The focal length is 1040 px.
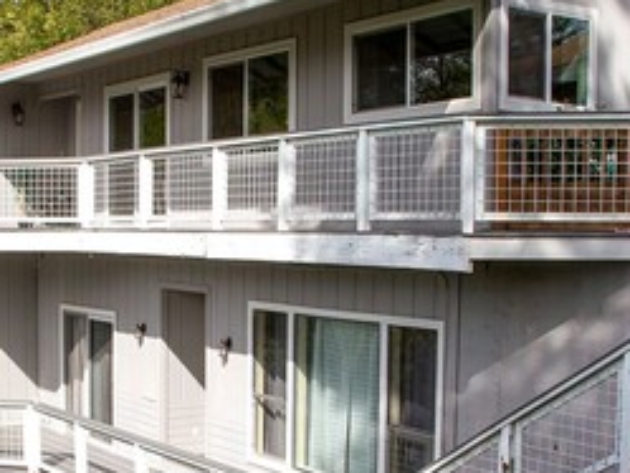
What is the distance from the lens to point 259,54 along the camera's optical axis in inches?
501

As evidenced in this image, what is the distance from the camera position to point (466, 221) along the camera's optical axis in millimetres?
8568

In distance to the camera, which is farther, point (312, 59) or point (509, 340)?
point (312, 59)

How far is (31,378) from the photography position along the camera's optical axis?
52.7 feet

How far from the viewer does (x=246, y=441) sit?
480 inches

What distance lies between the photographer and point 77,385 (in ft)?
50.9

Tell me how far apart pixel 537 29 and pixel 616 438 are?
4433 mm

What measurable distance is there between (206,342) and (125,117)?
4086mm

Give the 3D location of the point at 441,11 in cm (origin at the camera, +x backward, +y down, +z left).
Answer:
(-1066, -220, -121)

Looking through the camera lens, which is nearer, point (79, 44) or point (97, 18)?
point (79, 44)

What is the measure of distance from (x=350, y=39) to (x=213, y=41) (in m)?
2.58

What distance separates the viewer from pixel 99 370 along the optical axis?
597 inches

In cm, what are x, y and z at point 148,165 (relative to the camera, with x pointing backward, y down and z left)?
(-1180, -80, 191)

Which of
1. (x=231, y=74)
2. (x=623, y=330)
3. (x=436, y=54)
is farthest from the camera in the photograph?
(x=231, y=74)

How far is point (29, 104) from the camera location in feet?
55.4

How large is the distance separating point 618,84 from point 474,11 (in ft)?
5.89

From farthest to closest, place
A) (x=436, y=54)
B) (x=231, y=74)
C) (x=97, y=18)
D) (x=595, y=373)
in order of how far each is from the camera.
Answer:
(x=97, y=18), (x=231, y=74), (x=436, y=54), (x=595, y=373)

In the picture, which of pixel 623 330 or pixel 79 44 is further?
pixel 79 44

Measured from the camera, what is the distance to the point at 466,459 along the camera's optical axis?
27.3 ft

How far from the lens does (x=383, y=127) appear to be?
9075mm

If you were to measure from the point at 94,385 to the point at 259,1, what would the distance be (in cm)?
709

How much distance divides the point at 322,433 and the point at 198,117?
4696 mm

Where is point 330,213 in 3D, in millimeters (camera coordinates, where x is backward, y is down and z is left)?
(-9923, -204, -127)
